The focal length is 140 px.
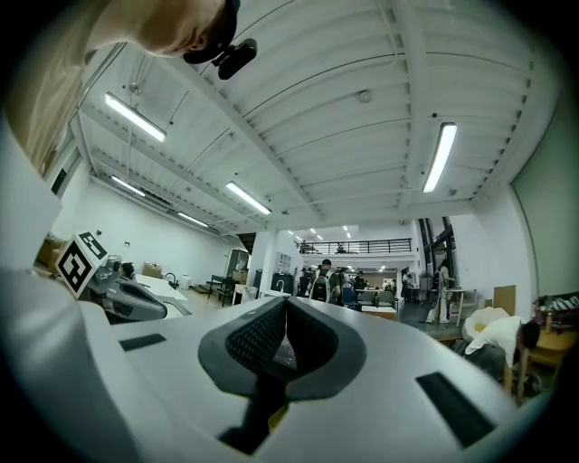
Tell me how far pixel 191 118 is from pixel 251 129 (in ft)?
3.027

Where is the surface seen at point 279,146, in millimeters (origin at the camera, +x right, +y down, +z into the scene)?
(-131, -1191, 1818)

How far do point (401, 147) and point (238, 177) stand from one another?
2834 mm

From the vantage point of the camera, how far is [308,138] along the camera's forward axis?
1.625 metres

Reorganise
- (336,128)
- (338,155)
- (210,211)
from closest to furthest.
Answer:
(336,128), (338,155), (210,211)

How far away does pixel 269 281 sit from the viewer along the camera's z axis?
12.399 ft

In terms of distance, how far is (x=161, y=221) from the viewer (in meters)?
3.981

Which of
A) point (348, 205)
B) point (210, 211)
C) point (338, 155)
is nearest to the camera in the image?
point (338, 155)

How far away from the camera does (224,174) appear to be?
2.542m

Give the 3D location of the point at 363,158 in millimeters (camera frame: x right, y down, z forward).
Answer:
(1116, -1032, 1741)

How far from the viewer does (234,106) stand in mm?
1256

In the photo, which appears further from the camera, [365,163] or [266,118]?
[365,163]

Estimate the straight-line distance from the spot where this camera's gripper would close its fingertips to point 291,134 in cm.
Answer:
197.5

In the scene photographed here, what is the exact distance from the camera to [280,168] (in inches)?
81.67

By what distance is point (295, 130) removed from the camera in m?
1.537

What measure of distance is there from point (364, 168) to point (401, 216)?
5.454 feet

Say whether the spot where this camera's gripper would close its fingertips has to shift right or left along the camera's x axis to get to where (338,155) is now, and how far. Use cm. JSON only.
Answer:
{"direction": "right", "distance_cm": 75.2}

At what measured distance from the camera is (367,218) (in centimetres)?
302.3

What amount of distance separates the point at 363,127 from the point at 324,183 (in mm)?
1207

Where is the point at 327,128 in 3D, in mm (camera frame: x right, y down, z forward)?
(486, -1239, 1442)

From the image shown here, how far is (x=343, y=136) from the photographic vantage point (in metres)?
1.487

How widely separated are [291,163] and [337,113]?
1037 mm

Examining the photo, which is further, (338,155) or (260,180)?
(260,180)

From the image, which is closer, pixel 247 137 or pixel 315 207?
pixel 247 137

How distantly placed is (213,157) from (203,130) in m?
0.569

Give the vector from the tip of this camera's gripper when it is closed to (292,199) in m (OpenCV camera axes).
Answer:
(0.114, -0.722, 3.010)
